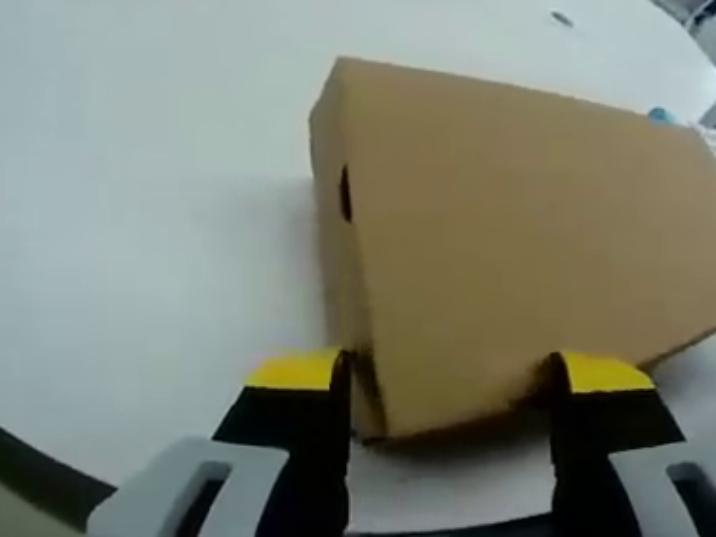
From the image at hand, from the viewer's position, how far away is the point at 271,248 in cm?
21.7

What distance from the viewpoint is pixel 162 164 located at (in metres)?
0.22

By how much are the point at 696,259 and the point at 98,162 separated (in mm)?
352

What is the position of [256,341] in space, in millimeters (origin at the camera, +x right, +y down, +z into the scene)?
(-51, 37, 194)

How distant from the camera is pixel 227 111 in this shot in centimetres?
25.2

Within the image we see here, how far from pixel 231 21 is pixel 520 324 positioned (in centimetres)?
33.1

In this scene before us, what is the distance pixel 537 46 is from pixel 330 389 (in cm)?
46.8

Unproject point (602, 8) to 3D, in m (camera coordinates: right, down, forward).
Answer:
(0.475, -0.505, 0.569)

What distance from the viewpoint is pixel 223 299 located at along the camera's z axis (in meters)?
0.20

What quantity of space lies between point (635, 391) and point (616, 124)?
0.16 metres

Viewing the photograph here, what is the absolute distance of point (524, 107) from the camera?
16.3 cm

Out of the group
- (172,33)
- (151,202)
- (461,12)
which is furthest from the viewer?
(461,12)

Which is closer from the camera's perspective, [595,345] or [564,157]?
[595,345]

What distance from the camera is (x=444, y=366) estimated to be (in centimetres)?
11.5

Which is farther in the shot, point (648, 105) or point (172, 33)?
point (648, 105)

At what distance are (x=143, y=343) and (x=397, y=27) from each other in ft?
1.13

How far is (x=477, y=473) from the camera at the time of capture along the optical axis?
7.20 inches

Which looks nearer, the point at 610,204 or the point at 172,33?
the point at 610,204

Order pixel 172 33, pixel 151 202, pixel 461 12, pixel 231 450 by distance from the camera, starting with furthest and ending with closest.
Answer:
pixel 461 12, pixel 172 33, pixel 151 202, pixel 231 450

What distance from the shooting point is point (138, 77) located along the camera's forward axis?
0.25 metres

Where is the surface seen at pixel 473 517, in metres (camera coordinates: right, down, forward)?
(0.049, 0.129, 0.172)

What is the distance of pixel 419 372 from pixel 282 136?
19.2 centimetres

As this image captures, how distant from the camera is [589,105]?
0.18 metres
